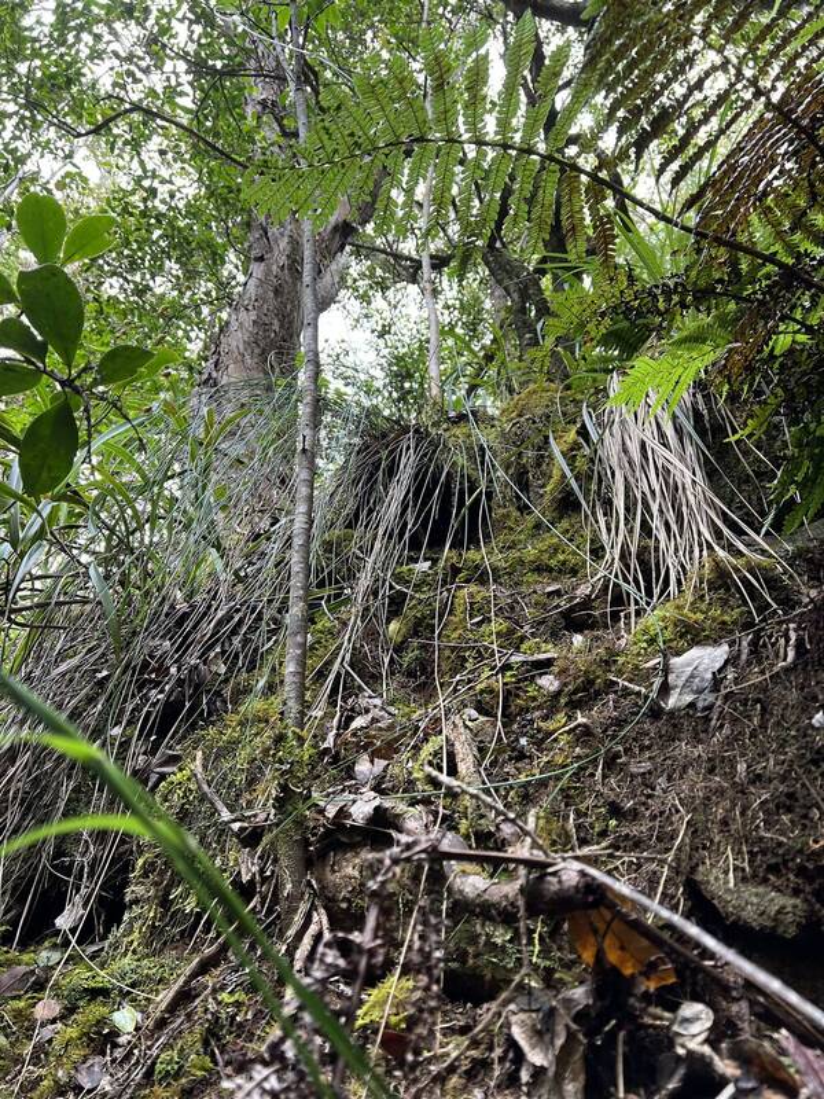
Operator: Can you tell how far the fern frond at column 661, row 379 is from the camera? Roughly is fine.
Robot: around 1.3 m
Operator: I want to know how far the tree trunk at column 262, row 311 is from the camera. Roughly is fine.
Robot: around 3.6 m
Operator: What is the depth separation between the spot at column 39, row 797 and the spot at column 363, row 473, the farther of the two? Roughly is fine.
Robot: around 0.7 m
